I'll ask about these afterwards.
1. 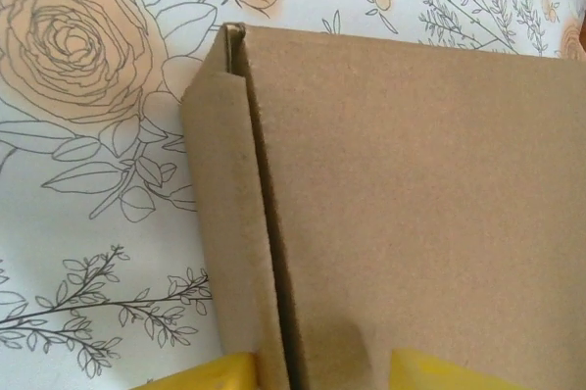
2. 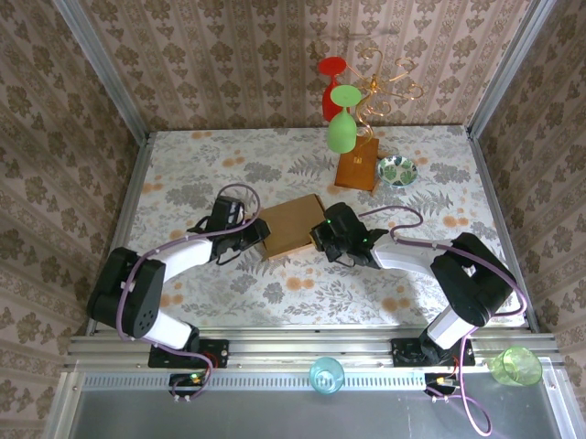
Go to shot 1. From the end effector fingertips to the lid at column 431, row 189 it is 0.058 m.
